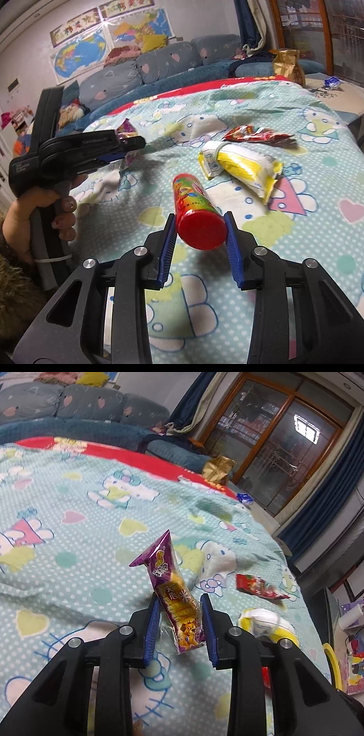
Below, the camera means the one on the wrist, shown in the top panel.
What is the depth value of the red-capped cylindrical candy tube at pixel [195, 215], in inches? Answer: 3.9in
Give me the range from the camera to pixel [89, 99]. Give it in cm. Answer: 191.8cm
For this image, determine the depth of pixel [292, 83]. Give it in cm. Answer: 36.2cm
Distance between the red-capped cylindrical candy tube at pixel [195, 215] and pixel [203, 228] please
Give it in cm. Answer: 0.9cm
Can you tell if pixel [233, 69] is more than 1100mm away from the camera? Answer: Yes
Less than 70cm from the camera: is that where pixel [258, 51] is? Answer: No
